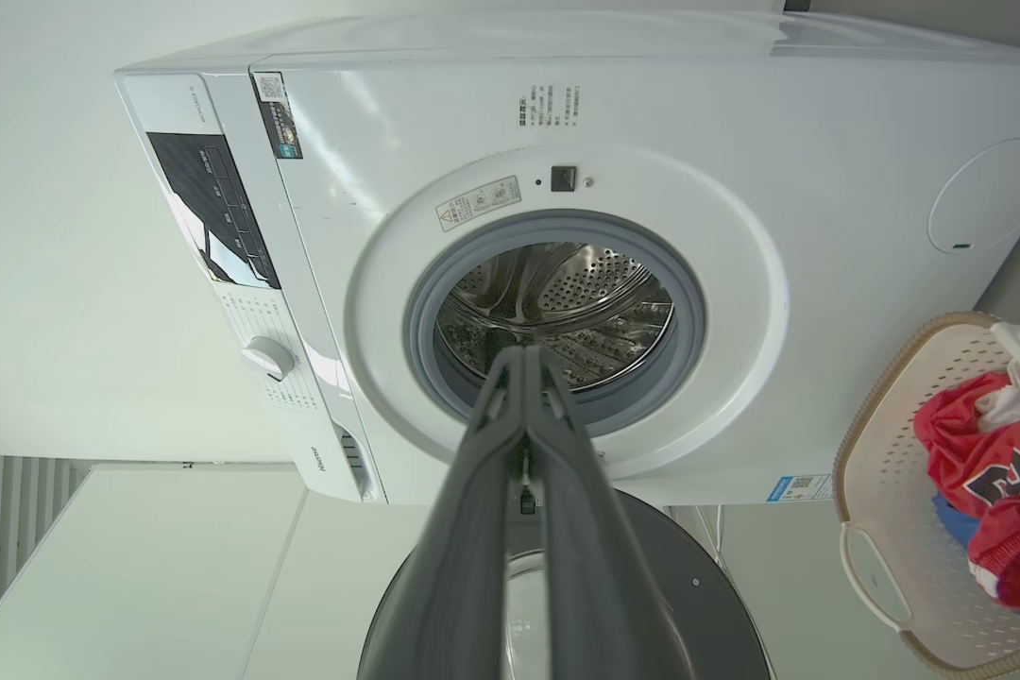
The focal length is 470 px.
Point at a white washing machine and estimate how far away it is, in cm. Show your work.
Pixel: (684, 195)
Endpoints: (196, 257), (1004, 257)
Size in pixels = 1004 - 196 = 808 px
True size ≈ 79.4 cm
Depth = focal length · true size / size in pixels = 470 · 79.4 / 808 = 46.2 cm
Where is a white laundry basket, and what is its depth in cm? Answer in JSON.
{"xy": [977, 640], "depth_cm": 40.4}
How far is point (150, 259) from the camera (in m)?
1.123
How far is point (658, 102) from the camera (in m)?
0.357
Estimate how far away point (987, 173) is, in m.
0.392
